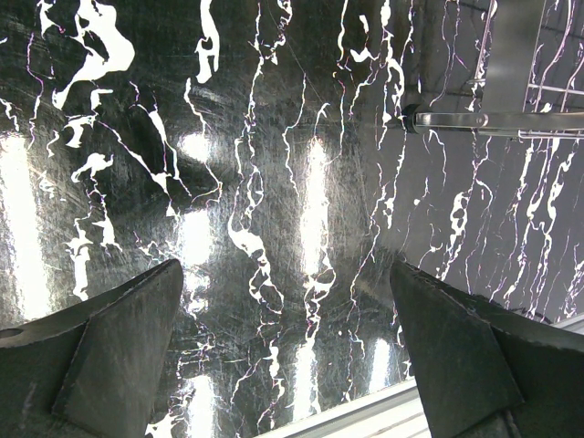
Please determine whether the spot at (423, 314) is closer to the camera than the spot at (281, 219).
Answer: Yes.
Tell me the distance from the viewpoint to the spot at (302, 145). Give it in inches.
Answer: 9.7 inches.
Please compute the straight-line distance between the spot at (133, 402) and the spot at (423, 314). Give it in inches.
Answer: 3.6 inches.
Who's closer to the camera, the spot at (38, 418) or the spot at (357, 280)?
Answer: The spot at (38, 418).
